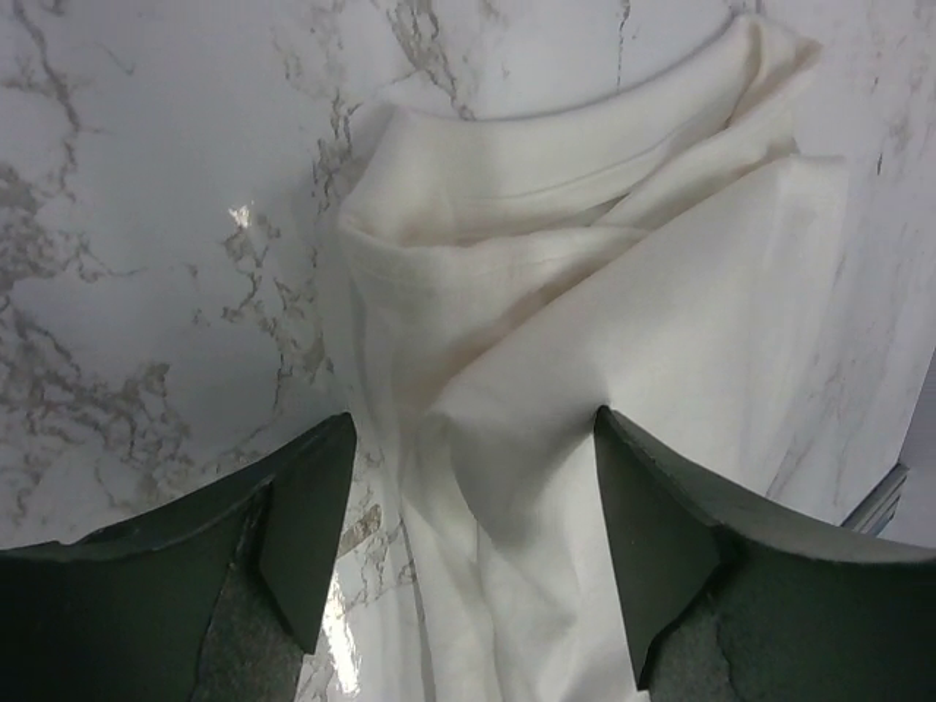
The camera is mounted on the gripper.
### From the camera's view, to sweep the marble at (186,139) away from the gripper, do you sweep to the right?
No.

### With respect to the marble, does a leftward slide of the gripper in the camera image move it toward it or away from it?
Toward it.

